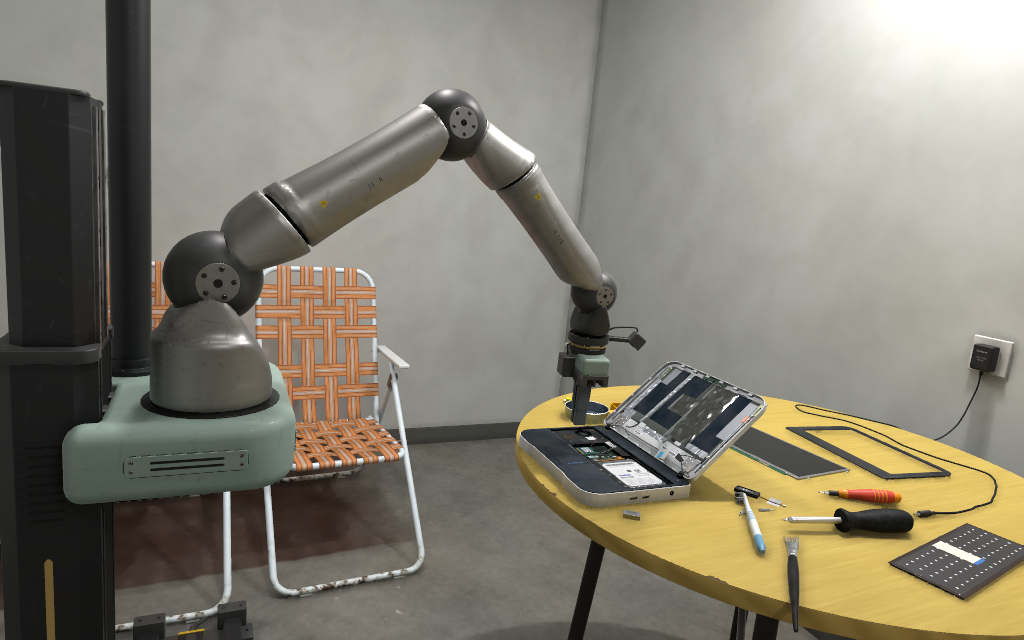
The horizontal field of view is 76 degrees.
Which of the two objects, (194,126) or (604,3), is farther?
(604,3)

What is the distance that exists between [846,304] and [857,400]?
272 mm

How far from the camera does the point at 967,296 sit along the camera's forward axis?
5.146 feet

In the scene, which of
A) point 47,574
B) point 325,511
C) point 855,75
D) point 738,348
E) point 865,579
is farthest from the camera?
point 325,511

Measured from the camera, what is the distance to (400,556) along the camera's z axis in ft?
7.054

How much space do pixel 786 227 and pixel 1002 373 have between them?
2.467 feet

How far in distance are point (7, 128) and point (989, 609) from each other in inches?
48.38

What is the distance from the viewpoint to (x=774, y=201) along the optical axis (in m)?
2.111

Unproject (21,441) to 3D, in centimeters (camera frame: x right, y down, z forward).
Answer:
(-53.9, 13.4, 72.1)

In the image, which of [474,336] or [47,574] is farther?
[474,336]

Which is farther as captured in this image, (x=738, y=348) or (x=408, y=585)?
(x=738, y=348)

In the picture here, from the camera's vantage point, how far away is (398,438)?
10.084ft

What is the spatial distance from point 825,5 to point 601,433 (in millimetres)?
1556

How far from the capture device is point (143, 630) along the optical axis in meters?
1.627

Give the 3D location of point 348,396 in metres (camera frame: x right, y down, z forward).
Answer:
(-0.604, 0.283, 2.421)

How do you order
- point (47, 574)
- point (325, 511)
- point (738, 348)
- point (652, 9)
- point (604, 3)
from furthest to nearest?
point (604, 3) > point (652, 9) > point (325, 511) > point (738, 348) > point (47, 574)

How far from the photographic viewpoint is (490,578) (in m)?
2.075

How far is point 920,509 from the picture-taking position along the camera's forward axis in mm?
1062

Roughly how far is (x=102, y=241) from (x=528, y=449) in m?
0.698

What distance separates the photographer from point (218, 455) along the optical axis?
0.770 m

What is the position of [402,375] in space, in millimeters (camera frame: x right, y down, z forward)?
(-506, 257, 3031)

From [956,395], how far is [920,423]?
119 millimetres

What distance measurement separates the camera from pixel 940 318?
1.626m
